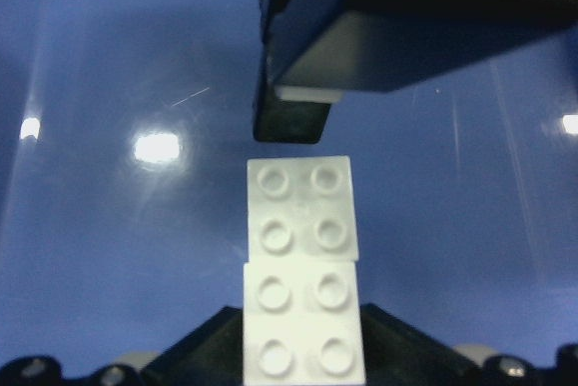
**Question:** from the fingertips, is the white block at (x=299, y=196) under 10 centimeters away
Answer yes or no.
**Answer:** Yes

